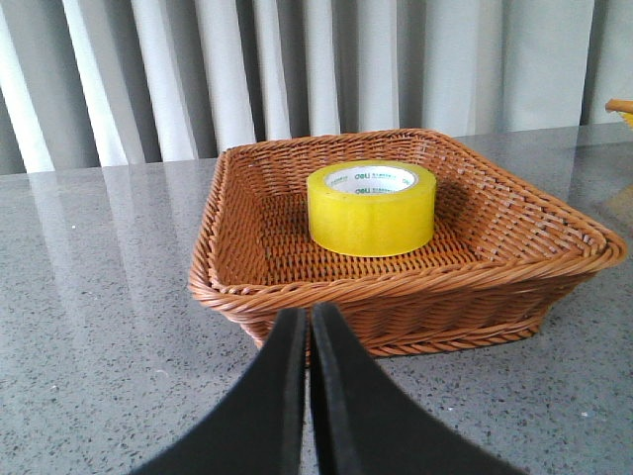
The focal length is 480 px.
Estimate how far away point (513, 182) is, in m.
0.373
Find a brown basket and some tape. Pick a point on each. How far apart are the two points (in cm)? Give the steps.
Brown basket: pixel (510, 249), depth ≈ 34.8 cm
Tape: pixel (370, 207), depth ≈ 36.9 cm
Gap across the image ≈ 10.2 cm
Depth gap = 36.9 - 34.8 = 2.1 cm
Distance = sqrt(gap across the image^2 + depth gap^2) = sqrt(10.2^2 + 2.1^2) = 10.4 cm
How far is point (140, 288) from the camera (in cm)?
38.7
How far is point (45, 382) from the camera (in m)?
0.290
